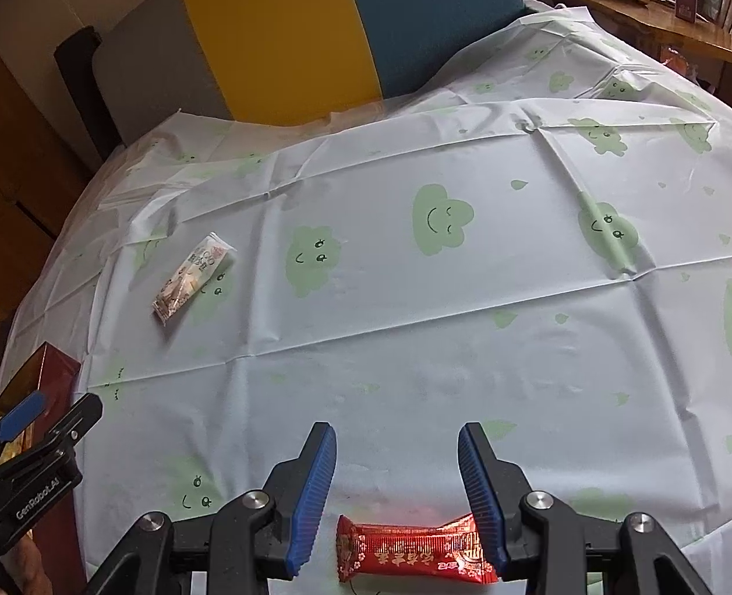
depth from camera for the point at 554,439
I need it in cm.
15.3 cm
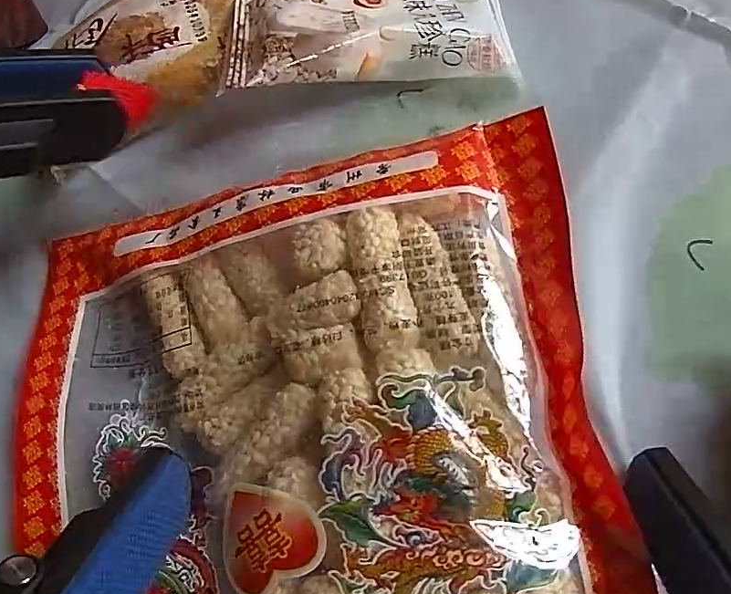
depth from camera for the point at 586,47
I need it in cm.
19.2 cm
